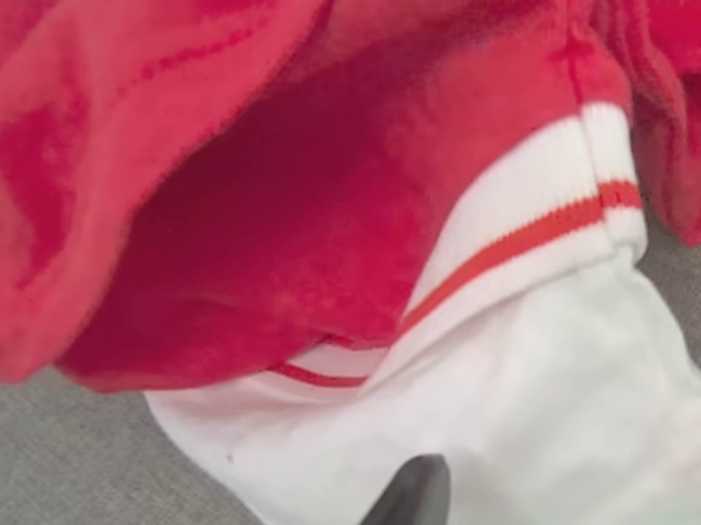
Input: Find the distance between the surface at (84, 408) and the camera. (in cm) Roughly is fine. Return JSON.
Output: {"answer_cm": 20}
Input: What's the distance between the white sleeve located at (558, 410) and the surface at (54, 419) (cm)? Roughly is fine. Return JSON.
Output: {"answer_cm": 14}
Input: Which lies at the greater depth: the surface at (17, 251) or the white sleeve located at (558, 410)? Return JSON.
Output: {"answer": "surface at (17, 251)"}
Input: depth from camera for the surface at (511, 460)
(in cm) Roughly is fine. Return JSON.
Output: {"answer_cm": 10}
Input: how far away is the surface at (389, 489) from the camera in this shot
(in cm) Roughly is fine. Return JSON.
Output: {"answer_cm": 10}
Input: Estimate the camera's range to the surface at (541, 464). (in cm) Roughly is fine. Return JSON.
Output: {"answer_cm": 10}
